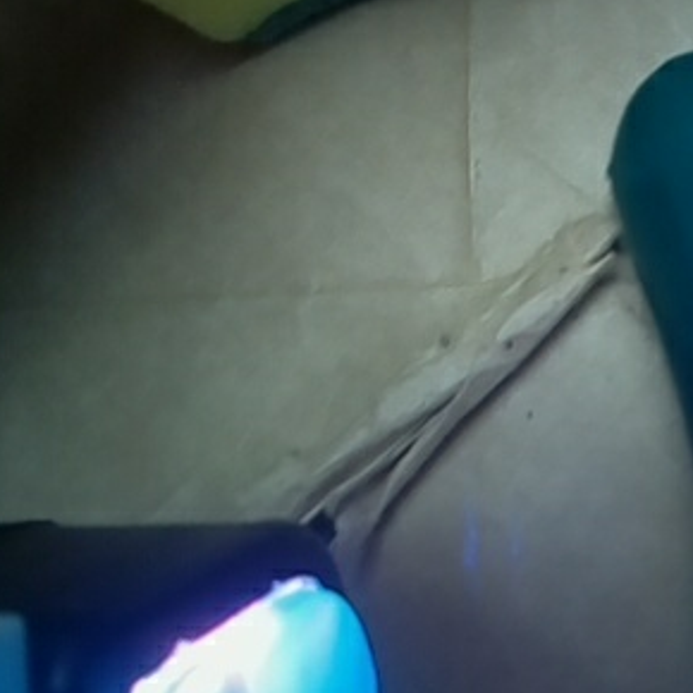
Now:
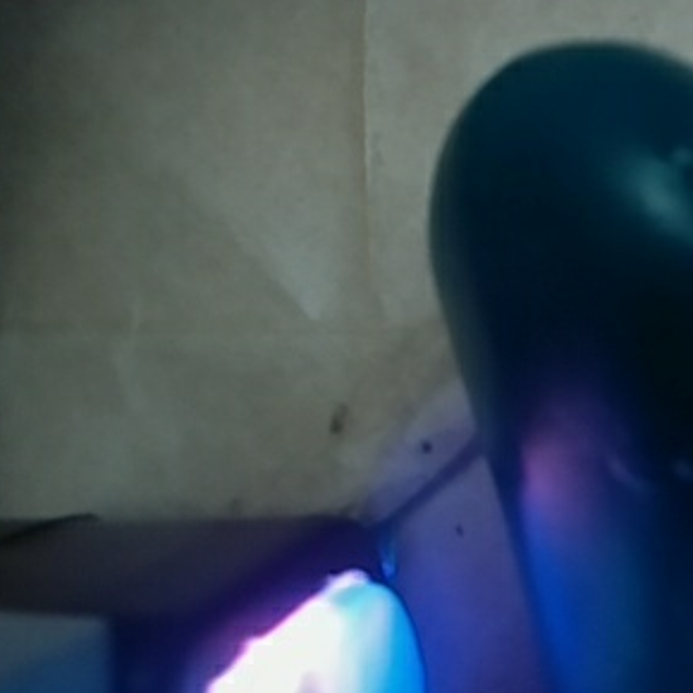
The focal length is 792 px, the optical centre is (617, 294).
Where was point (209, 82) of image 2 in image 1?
[368, 132]
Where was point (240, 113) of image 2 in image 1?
[388, 151]
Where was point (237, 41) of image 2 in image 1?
[387, 107]
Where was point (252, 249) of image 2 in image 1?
[395, 237]
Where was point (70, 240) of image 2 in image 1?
[272, 235]
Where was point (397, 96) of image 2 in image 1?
[490, 137]
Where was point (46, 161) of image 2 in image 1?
[256, 185]
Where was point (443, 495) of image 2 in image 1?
[518, 393]
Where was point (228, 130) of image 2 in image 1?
[380, 162]
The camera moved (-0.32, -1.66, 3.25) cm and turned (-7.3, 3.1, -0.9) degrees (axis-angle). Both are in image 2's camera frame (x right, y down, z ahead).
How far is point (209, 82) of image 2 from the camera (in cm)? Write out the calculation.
Same point in image 1: (368, 132)
Lens distortion: too large to triangulate
Depth by eye: about 6.5 cm
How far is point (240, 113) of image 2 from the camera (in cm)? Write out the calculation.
Same point in image 1: (388, 151)
Lens distortion: too large to triangulate
Depth by eye: about 6.5 cm
